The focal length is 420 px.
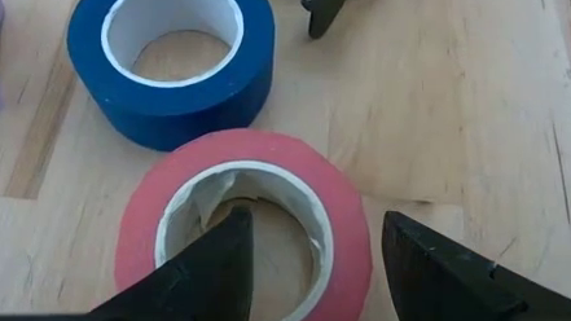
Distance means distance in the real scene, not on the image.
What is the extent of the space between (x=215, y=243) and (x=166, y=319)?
28mm

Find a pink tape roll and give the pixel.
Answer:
[346,247]

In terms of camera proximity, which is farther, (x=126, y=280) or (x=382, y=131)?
(x=382, y=131)

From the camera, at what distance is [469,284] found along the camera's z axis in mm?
68

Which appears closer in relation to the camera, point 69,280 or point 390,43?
point 69,280

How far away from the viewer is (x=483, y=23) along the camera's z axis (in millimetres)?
197

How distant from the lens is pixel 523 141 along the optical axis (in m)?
0.171

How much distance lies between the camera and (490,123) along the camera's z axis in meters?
0.173

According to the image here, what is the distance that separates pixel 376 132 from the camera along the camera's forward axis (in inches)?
6.59

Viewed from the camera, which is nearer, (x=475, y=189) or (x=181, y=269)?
(x=181, y=269)

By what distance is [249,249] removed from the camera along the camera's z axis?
97mm

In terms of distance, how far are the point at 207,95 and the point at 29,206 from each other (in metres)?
0.075

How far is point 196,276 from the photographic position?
0.071 meters

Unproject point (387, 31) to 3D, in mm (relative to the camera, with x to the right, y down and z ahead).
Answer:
(47, -59, 190)

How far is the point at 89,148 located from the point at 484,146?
0.506 ft

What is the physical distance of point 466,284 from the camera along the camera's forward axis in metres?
0.068

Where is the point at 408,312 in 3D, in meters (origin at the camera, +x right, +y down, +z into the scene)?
(0.026, 0.033, 0.090)

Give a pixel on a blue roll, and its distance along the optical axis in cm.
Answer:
(171,42), 17.5 cm

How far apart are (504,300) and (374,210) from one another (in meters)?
0.091
